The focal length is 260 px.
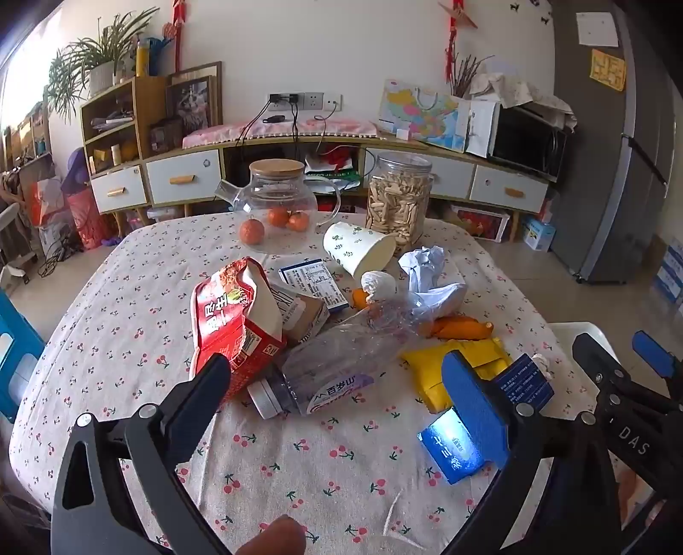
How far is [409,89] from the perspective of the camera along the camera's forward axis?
3.084 ft

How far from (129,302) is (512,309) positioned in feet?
1.85

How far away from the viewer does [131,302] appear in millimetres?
294

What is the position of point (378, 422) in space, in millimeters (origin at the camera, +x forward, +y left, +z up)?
(203, -37, -121)

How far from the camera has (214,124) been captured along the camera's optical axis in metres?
1.00

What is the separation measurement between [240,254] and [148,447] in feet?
1.21

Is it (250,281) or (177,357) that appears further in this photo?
(177,357)

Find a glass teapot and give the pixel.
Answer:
[278,191]

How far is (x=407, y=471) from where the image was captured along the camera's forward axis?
16.5cm

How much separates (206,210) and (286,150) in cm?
44.2

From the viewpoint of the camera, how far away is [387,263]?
39.1cm

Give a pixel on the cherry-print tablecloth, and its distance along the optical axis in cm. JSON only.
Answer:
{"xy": [127, 325], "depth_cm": 26.3}

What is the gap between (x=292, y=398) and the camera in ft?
0.60

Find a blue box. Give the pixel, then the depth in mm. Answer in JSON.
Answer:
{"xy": [453, 451], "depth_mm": 155}

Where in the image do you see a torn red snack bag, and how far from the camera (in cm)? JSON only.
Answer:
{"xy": [229, 325], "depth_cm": 19.2}

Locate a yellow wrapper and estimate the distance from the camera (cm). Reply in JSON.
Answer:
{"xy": [431, 371], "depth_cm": 23.3}

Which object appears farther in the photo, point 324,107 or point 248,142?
point 324,107

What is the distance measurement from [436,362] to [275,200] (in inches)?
11.83

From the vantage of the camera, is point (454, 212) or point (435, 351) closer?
point (435, 351)

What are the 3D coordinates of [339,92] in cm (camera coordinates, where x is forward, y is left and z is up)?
(97.6, -1.2, 87.2)

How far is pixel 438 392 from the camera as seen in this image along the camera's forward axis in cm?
21.3

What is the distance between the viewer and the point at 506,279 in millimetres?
388

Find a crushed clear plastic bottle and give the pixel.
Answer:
[328,366]
